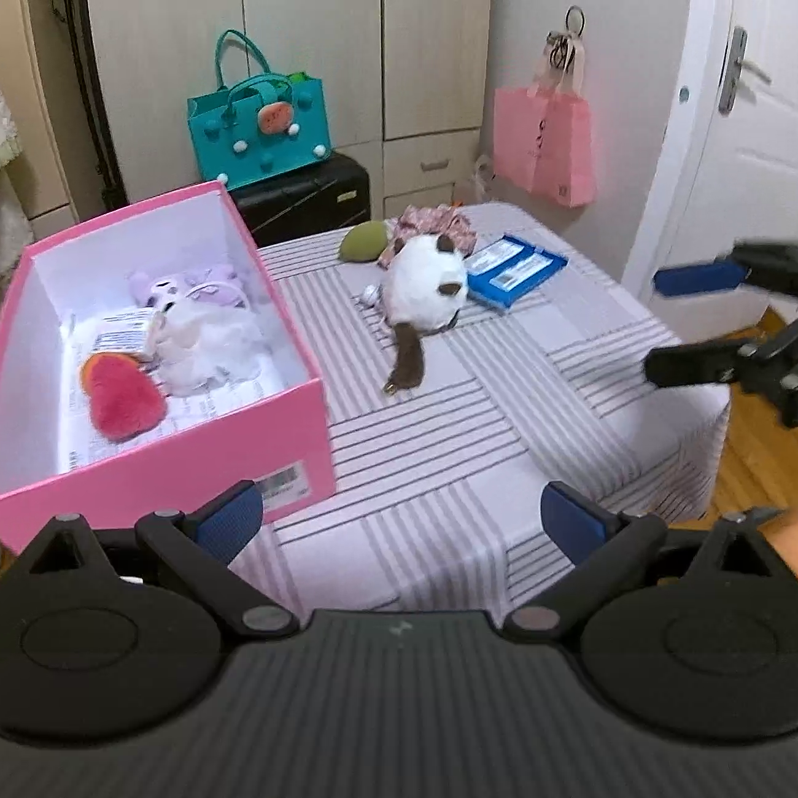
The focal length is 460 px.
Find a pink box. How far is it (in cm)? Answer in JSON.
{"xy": [10, 425], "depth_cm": 21.4}
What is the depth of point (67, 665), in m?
0.038
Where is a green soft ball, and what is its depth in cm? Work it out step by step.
Position in the image: (364, 242)
Edge pixels: (342, 241), (387, 241)
Size in pixels = 387 - 342 = 45 px
Physical size ≈ 4.6 cm
Distance from the camera = focal length * physical size / size in pixels = 460 * 4.6 / 45 = 47.0 cm
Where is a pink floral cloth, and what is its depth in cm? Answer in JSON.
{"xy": [439, 220], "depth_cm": 46.3}
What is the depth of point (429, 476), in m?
0.294
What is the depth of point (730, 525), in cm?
7.7
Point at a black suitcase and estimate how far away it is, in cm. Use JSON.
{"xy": [326, 195], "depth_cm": 94.3}
